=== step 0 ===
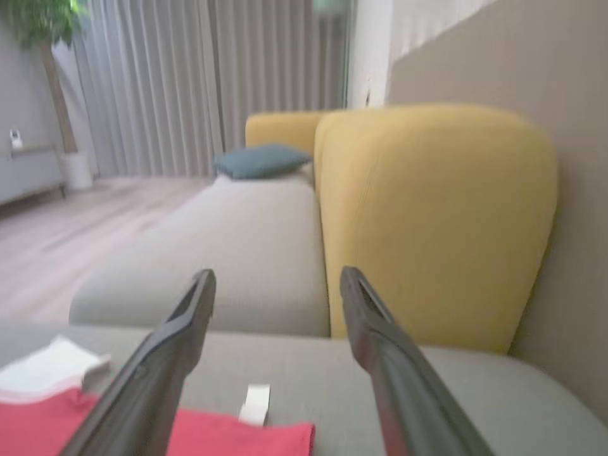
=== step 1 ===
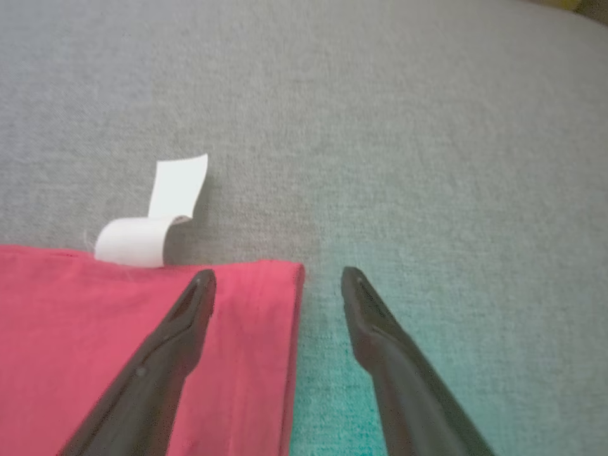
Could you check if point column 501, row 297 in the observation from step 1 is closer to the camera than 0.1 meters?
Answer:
No
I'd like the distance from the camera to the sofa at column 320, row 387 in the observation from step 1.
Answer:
0.11 meters
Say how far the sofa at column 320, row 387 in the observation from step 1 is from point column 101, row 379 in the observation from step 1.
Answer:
0.08 meters
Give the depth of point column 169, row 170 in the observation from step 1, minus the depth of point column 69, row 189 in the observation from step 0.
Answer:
-2.86 meters
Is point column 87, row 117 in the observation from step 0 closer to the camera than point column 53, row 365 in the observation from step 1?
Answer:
No
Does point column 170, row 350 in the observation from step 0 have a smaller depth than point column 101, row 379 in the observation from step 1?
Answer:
Yes
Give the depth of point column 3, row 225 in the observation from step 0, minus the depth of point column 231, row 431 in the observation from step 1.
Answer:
1.91 meters
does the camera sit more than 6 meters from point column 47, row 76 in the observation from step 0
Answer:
No
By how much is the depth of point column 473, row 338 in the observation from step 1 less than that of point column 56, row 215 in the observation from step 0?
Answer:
2.12 meters
